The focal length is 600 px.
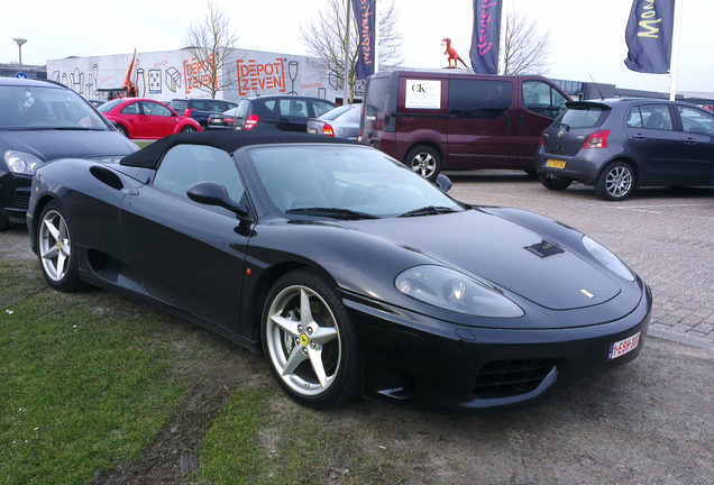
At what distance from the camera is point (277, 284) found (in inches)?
109

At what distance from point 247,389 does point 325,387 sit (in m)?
0.47

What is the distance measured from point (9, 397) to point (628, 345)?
2731 millimetres

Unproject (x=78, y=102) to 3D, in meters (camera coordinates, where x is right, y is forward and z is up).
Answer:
(-3.33, 7.14, 1.67)

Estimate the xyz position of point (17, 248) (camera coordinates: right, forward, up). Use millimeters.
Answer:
(-3131, 5523, -57)

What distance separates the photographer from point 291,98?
14656 millimetres

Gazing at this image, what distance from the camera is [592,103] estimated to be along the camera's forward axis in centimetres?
943

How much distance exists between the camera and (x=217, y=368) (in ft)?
10.1

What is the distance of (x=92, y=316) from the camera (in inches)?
149

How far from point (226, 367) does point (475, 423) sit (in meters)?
1.30

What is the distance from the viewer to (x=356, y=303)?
7.95 ft

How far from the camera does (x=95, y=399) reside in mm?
2676

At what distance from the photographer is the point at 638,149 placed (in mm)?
9102

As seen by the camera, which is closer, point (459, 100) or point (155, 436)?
point (155, 436)

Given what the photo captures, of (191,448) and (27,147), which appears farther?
(27,147)

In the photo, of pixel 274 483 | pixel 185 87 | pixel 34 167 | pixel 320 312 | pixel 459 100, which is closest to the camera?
pixel 274 483

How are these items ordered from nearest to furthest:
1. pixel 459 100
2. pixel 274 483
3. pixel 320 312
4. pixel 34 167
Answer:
pixel 274 483
pixel 320 312
pixel 34 167
pixel 459 100

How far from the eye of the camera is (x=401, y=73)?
10773mm

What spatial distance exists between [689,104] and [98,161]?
8969 millimetres

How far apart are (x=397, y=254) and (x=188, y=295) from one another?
4.26 feet

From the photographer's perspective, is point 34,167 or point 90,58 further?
point 90,58

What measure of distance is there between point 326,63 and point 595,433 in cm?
3913

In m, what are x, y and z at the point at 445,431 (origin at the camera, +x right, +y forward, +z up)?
(0.37, 2.53, -0.80)
